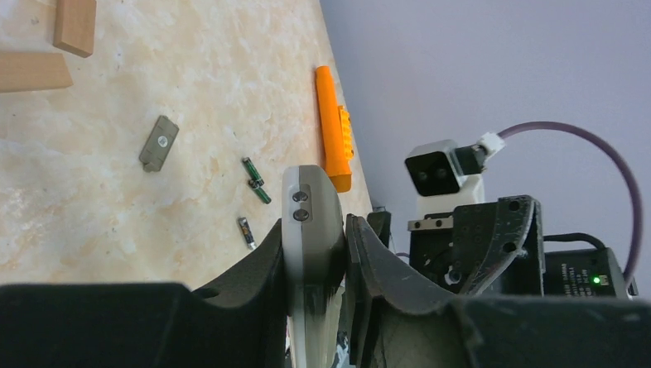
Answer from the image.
Query: At what distance from the camera does the surface at (1, 80) appear?
A. 41.2 centimeters
B. 23.7 centimeters
Result: B.
Query: If I'm looking through this camera, how far away is the surface at (2, 161)?
A. 110.5 centimeters
B. 40.2 centimeters
C. 66.6 centimeters
D. 24.2 centimeters
Result: D.
Query: Which has the larger depth value, the surface at (525, 173) or the surface at (126, 22)?
A. the surface at (525, 173)
B. the surface at (126, 22)
Result: A.
